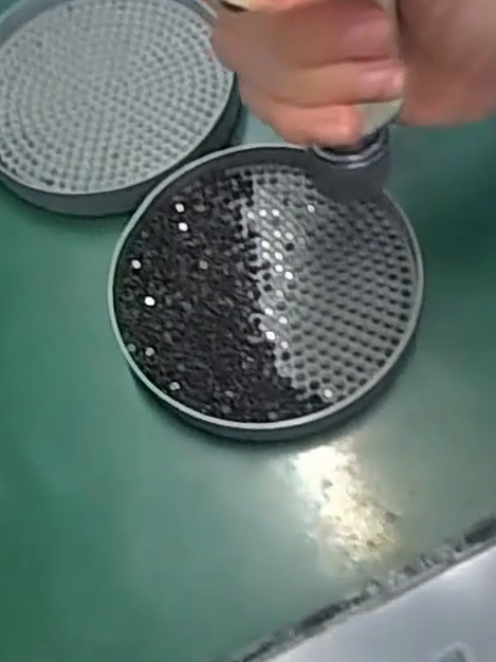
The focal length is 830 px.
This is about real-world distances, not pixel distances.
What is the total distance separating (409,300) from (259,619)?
0.125 meters

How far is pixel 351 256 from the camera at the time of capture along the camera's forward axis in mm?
319

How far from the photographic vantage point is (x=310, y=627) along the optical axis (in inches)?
10.11

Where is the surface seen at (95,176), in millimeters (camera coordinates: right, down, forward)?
(-63, -64, 350)

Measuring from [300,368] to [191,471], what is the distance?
5.4 centimetres

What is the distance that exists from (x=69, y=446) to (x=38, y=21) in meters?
0.200

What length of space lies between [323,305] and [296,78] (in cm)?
11.3

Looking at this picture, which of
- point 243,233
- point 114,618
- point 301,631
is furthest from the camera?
point 243,233

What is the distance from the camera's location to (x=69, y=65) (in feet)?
1.227

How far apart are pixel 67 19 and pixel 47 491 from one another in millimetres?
216

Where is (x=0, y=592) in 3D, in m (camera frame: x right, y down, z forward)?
(-0.084, 0.090, 0.296)

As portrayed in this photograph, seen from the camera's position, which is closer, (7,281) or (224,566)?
(224,566)

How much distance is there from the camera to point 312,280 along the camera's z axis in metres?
0.318

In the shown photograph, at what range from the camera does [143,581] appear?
29.1 cm

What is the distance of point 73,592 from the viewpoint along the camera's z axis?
291 millimetres

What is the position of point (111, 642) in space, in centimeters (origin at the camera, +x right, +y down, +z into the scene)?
(-4.5, 10.3, 28.2)

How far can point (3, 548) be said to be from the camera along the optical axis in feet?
0.985

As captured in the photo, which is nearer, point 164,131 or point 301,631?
point 301,631

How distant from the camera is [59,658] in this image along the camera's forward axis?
0.283 m

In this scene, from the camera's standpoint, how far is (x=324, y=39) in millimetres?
209

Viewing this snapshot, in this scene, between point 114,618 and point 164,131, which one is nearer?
point 114,618

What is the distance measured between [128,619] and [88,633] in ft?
0.045

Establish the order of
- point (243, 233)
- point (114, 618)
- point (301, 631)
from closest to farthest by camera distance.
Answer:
point (301, 631), point (114, 618), point (243, 233)
